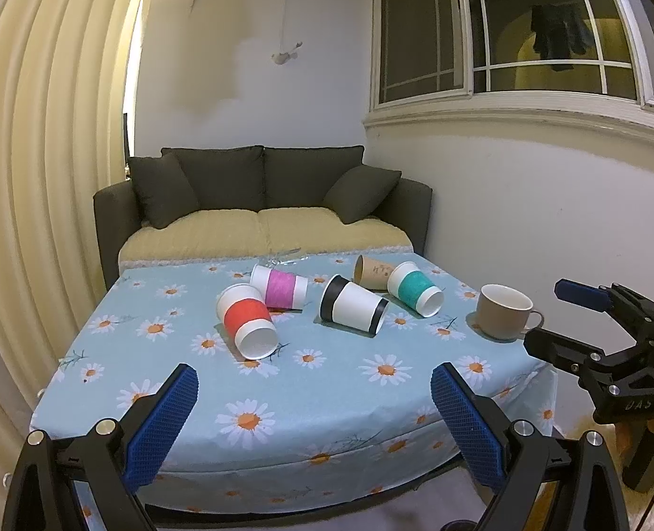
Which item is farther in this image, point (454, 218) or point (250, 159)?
point (250, 159)

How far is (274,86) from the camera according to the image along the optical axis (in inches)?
55.33

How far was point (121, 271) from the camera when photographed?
84.0 centimetres

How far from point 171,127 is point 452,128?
4.595 feet

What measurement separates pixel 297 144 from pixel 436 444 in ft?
5.185

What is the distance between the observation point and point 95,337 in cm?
34.1

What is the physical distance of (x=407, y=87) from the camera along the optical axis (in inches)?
47.70

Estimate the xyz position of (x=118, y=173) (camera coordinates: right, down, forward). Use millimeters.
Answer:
(-1197, -562, 1325)

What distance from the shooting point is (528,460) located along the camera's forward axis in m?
0.049

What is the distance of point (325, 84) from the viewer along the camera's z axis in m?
1.475

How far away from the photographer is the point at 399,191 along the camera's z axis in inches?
47.73

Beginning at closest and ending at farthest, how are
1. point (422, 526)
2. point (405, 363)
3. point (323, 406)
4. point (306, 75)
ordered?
point (323, 406) < point (405, 363) < point (422, 526) < point (306, 75)

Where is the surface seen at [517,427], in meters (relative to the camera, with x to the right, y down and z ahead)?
(0.057, 0.046, 0.063)

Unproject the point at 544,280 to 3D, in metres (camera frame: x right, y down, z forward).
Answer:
(0.630, 0.032, 0.674)

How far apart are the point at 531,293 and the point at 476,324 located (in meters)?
0.436

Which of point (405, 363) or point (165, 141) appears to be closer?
point (405, 363)

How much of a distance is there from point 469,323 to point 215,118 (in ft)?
5.102

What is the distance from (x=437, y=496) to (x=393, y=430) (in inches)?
17.51

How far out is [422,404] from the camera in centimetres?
30.4

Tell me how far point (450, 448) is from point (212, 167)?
56.04 inches

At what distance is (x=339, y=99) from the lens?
60.38 inches

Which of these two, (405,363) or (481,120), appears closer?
(405,363)

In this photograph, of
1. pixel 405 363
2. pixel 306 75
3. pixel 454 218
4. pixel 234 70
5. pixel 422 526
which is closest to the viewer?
pixel 405 363
